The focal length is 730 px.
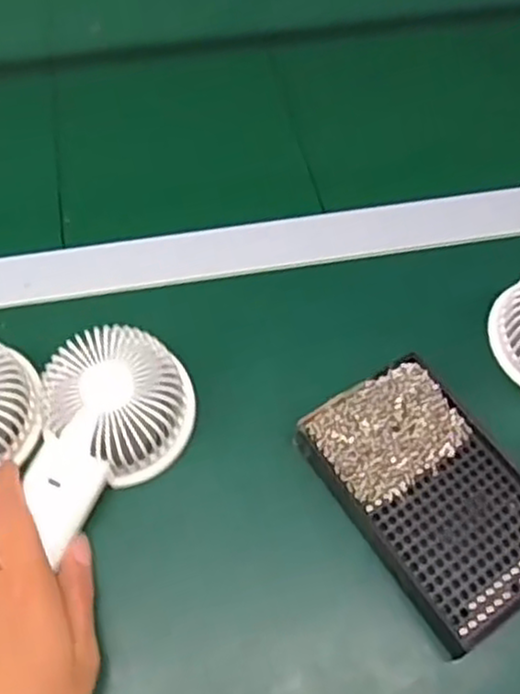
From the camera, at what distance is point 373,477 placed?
0.421m

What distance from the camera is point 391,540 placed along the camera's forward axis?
1.352 ft

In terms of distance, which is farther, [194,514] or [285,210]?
[285,210]

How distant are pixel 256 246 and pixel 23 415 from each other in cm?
18.7

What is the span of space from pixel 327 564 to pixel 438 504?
0.070 meters

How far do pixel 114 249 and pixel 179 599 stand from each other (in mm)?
221

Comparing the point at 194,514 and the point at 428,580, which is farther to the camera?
the point at 194,514

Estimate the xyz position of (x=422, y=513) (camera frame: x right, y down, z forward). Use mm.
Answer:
(88, 88, 418)

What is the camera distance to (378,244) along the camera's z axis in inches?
19.40

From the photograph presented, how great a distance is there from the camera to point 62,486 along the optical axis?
1.303 feet

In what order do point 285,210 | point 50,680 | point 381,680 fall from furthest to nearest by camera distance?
point 285,210 > point 381,680 > point 50,680

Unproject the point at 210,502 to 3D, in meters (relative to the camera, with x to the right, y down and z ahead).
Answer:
(-0.030, 0.091, 0.454)

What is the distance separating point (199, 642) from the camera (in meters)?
0.401

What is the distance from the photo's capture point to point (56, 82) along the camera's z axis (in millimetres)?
604

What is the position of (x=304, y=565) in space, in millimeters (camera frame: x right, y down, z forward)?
(24, 119, 425)

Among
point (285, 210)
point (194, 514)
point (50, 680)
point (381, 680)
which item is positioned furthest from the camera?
point (285, 210)

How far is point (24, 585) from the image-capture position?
1.184 ft

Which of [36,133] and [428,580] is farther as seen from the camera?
[36,133]

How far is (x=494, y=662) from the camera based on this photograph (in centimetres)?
40.1

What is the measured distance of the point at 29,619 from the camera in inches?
13.85

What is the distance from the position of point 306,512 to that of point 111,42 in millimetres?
457

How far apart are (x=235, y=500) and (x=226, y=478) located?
0.71 inches

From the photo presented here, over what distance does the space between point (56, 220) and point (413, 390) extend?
280 millimetres
